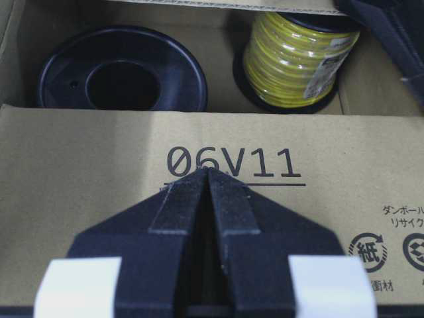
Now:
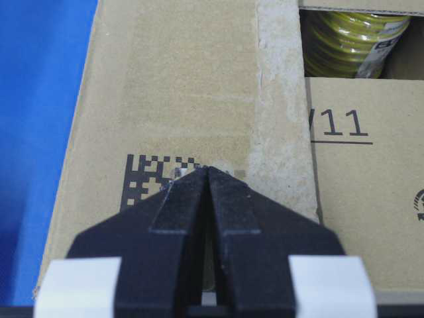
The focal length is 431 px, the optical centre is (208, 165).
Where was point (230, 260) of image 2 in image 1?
on the gripper
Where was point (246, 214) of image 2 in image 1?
on the gripper
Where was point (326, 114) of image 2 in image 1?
[257, 153]
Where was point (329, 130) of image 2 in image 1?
[260, 172]
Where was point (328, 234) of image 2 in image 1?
on the gripper
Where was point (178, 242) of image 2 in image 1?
on the gripper
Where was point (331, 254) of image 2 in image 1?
on the gripper
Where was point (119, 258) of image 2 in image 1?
on the gripper
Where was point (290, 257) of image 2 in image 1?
on the gripper
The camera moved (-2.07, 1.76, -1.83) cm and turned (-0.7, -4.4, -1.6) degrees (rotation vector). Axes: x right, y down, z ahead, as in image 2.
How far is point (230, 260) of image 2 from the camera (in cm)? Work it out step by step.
Same point in image 1: it moves with the camera, so can't triangulate
Estimated depth ~ 8.3 cm
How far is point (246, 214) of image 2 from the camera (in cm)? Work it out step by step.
Same point in image 1: it moves with the camera, so can't triangulate
Estimated depth ~ 10.8 cm
